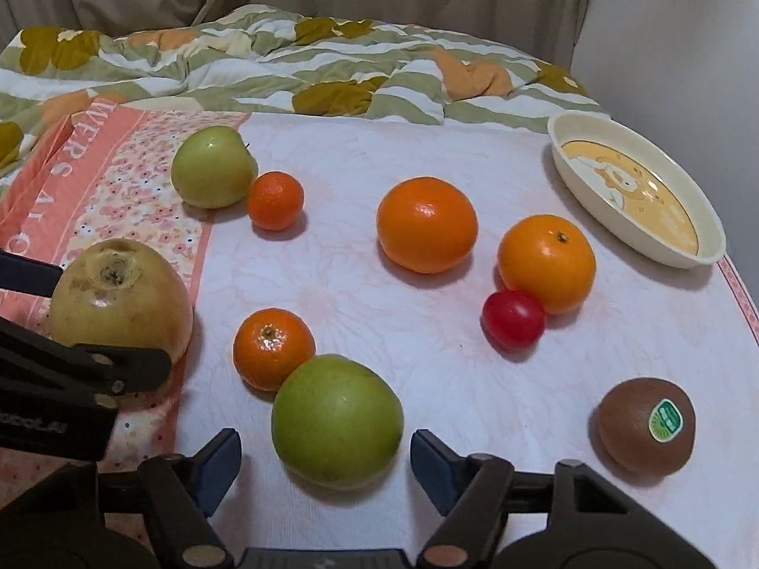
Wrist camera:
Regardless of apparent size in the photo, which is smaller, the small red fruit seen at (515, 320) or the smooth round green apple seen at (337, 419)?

small red fruit

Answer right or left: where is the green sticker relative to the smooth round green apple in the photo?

right

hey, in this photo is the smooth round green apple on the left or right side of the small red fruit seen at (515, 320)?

left

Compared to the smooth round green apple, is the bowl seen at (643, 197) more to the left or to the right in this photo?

right

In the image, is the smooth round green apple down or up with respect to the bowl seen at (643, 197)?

down

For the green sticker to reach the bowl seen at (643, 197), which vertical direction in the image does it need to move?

up

